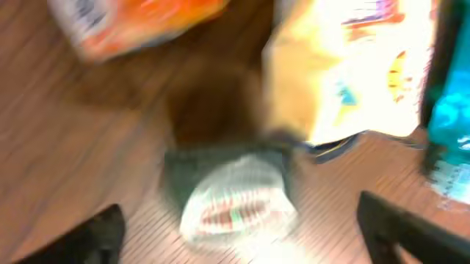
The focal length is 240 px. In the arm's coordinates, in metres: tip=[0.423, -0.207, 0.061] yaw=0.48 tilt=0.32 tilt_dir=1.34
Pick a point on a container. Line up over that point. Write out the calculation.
Container: pixel (235, 205)
Spot straight below the gripper: (220, 187)
Offset right in the picture ≈ 0.007 m
Offset up in the picture ≈ -0.010 m
Picture right, in the arm's axes = (cos(yaw), sin(yaw)) = (cos(0.48), sin(0.48)) = (0.887, 0.462)
Picture up, in the arm's axes = (-sin(yaw), cos(yaw)) = (-0.462, 0.887)
Move = offset right * picture right + offset up * picture up = 0.007 * (0.887, 0.462) + (-0.010) * (-0.462, 0.887) = (0.011, -0.006) m
Target = tip + move = (0.423, -0.207) + (0.011, -0.006) = (0.434, -0.213) m
Length of the move = sqrt(0.011^2 + (-0.006)^2) = 0.013 m
Lined up to begin with (within 0.02 m)? 0.013 < 0.02, so yes
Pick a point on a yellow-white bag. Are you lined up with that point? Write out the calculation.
Yellow-white bag: pixel (352, 66)
Spot straight below the gripper: (220, 187)
Offset right in the picture ≈ 0.066 m
Offset up in the picture ≈ 0.062 m
Picture right, in the arm's axes = (cos(yaw), sin(yaw)) = (cos(0.48), sin(0.48)) = (0.887, 0.462)
Picture up, in the arm's axes = (-sin(yaw), cos(yaw)) = (-0.462, 0.887)
Move = offset right * picture right + offset up * picture up = 0.066 * (0.887, 0.462) + 0.062 * (-0.462, 0.887) = (0.030, 0.085) m
Target = tip + move = (0.423, -0.207) + (0.030, 0.085) = (0.453, -0.122) m
Length of the move = sqrt(0.030^2 + 0.085^2) = 0.090 m
Lined up (within 0.02 m)? 0.090 >= 0.02, so no
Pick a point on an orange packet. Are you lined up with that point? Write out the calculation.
Orange packet: pixel (139, 21)
Spot straight below the gripper: (220, 187)
Offset right in the picture ≈ -0.038 m
Offset up in the picture ≈ 0.082 m
Picture right, in the arm's axes = (cos(yaw), sin(yaw)) = (cos(0.48), sin(0.48)) = (0.887, 0.462)
Picture up, in the arm's axes = (-sin(yaw), cos(yaw)) = (-0.462, 0.887)
Move = offset right * picture right + offset up * picture up = -0.038 * (0.887, 0.462) + 0.082 * (-0.462, 0.887) = (-0.072, 0.055) m
Target = tip + move = (0.423, -0.207) + (-0.072, 0.055) = (0.351, -0.152) m
Length of the move = sqrt((-0.072)^2 + 0.055^2) = 0.091 m
Lined up (within 0.02 m)? 0.091 >= 0.02, so no
